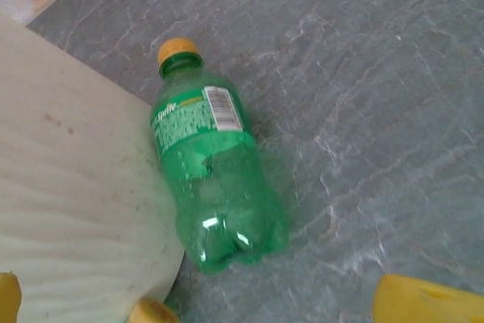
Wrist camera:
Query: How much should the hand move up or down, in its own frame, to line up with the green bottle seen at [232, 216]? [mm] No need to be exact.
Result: down: 46
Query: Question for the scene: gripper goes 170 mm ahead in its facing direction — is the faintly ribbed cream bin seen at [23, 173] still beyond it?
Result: No.
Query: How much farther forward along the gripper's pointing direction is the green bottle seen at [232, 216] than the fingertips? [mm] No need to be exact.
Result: 96
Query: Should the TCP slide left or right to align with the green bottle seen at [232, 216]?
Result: right
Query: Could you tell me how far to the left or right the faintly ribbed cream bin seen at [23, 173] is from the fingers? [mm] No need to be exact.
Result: left: 74
